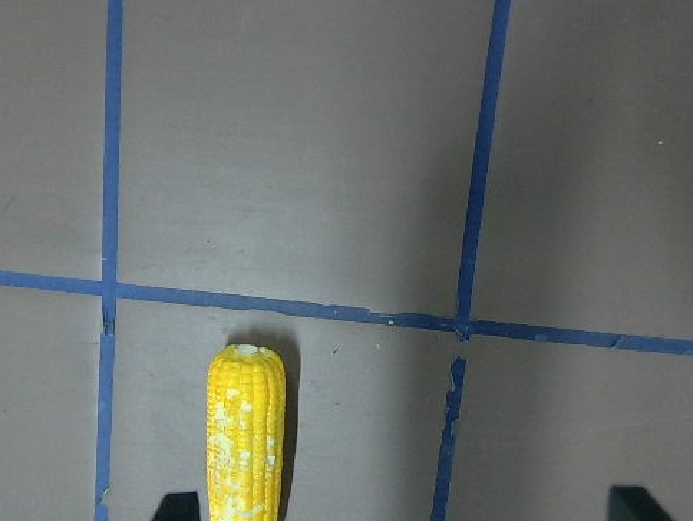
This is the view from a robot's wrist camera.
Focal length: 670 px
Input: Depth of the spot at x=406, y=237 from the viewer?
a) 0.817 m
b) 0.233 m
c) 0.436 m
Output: c
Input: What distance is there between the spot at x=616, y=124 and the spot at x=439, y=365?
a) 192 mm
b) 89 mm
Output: a
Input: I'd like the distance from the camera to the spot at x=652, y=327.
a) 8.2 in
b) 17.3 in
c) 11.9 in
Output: b
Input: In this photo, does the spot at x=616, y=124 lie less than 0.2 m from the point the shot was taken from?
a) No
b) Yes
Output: a
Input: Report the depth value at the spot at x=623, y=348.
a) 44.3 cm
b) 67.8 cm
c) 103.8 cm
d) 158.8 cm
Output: a
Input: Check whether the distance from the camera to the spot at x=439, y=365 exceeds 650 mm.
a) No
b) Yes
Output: a
